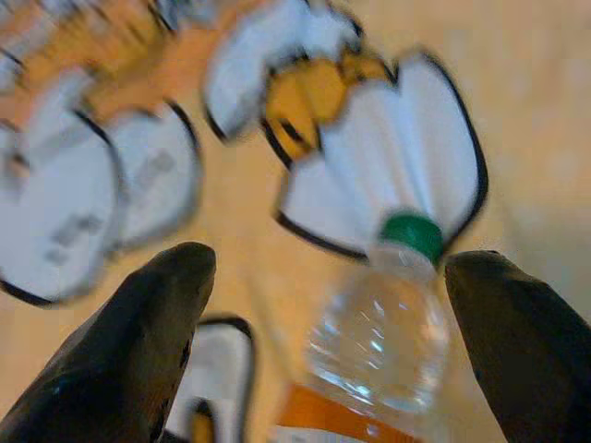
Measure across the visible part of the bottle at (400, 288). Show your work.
True span ≈ 9.5 cm
Edges: (356, 411), (426, 218)
Apparent span = √((426 − 356)² + (411 − 218)²) = 205 px
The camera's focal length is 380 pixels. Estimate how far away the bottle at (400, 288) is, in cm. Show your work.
Distance from the camera = focal length × true span ÷ apparent span = 380 × 9.5 ÷ 205 = 17.6 cm
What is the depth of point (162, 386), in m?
0.07
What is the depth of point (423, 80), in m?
0.23
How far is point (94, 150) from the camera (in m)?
0.33
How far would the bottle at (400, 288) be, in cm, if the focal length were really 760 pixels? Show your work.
Distance from the camera = focal length × true span ÷ apparent span = 760 × 9.5 ÷ 205 = 35.2 cm
